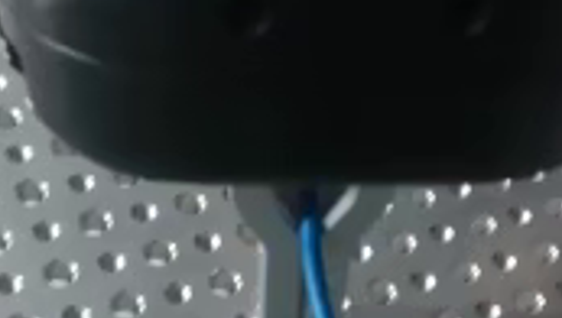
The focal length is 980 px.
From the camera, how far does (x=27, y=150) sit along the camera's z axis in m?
0.284

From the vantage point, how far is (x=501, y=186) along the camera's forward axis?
1.028 ft

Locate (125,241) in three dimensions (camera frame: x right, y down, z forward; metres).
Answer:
(-0.043, 0.023, 0.270)

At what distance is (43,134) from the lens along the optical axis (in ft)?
0.944

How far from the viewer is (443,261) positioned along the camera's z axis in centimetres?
29.0

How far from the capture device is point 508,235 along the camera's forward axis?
0.302 meters

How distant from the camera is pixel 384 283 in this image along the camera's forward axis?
281 millimetres

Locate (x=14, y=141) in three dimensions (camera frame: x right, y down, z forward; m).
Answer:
(-0.077, -0.005, 0.283)

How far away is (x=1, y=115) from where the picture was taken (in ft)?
0.955

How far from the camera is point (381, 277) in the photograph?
0.282m

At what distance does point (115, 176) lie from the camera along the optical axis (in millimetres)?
284

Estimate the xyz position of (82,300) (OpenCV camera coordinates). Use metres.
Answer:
(-0.052, 0.037, 0.255)
